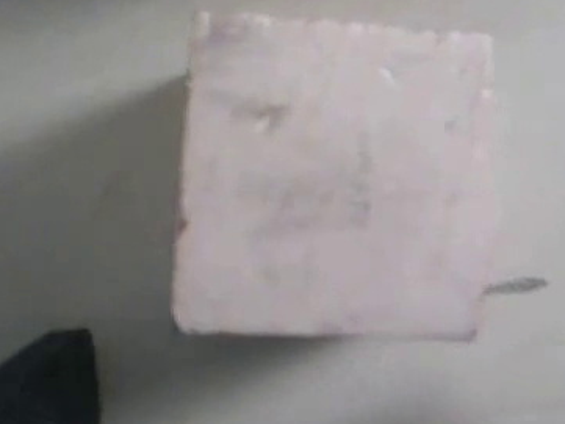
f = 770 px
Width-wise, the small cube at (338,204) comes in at 1.5 inches.
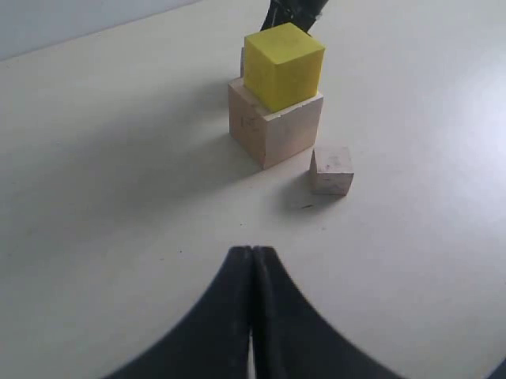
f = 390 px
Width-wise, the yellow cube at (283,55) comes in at 3.2 inches.
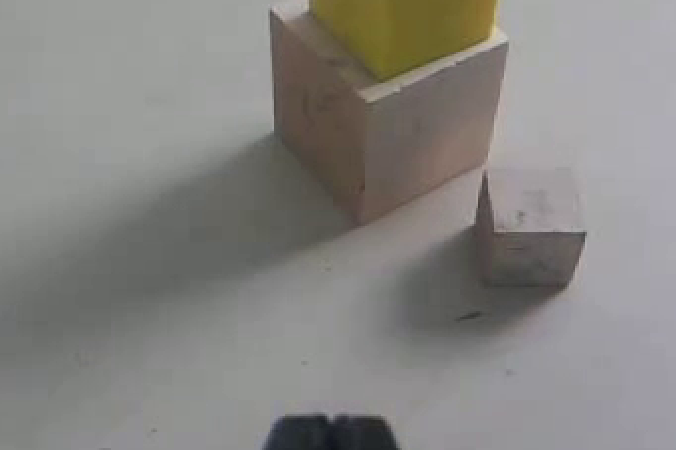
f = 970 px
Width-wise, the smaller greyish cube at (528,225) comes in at 1.9 inches.
